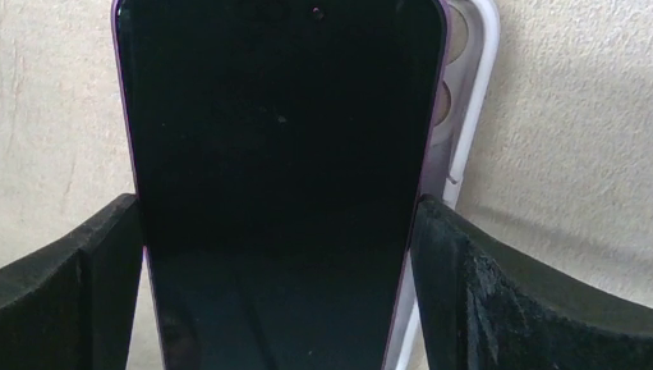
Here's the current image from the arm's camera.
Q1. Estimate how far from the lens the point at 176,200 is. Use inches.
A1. 5.4 inches from the camera.

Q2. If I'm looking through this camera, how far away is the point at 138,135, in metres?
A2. About 0.125 metres.

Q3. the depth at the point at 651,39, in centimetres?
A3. The point at 651,39 sits about 12.7 centimetres away.

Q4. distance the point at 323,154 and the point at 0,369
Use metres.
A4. Best guess: 0.079 metres.

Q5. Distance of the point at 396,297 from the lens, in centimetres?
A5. Around 15.8 centimetres.

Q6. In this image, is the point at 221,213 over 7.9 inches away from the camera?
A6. No

